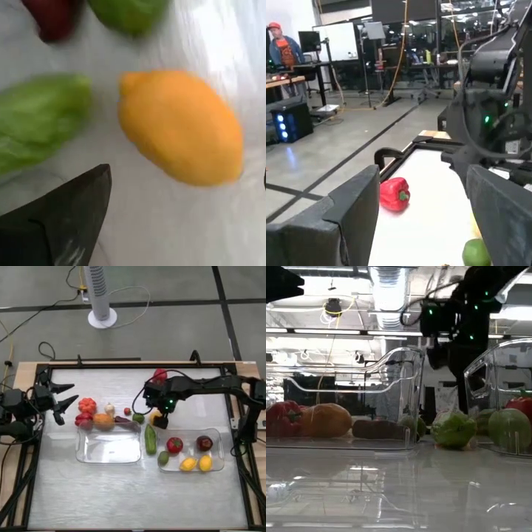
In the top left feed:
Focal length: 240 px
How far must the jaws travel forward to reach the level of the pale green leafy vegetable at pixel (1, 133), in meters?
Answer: approx. 0.021m
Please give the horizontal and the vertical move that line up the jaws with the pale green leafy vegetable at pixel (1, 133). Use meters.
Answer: 0.097m left; 0.012m up
